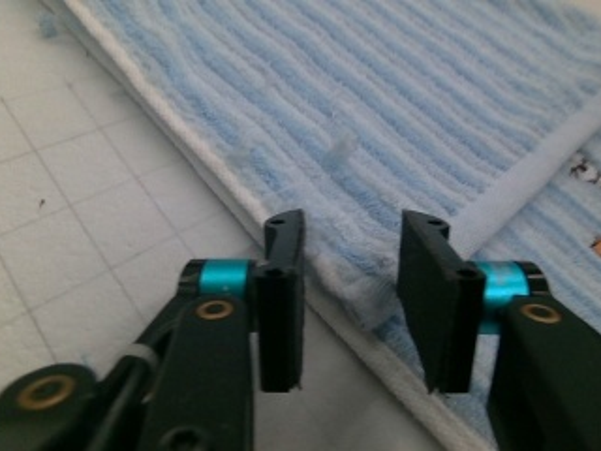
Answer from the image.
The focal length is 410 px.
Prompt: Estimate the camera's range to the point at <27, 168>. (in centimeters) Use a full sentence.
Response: The point at <27, 168> lies at roughly 12.1 centimeters from the camera.

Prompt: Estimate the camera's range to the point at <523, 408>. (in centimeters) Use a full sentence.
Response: The point at <523, 408> lies at roughly 6.1 centimeters from the camera.

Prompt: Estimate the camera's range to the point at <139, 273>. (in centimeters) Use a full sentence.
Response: The point at <139, 273> lies at roughly 11.0 centimeters from the camera.

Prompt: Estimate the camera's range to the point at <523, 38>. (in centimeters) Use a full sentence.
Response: The point at <523, 38> lies at roughly 21.6 centimeters from the camera.

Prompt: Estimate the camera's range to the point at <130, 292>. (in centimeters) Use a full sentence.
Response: The point at <130, 292> lies at roughly 10.7 centimeters from the camera.

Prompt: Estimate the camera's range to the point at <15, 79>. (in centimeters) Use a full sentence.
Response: The point at <15, 79> lies at roughly 13.9 centimeters from the camera.

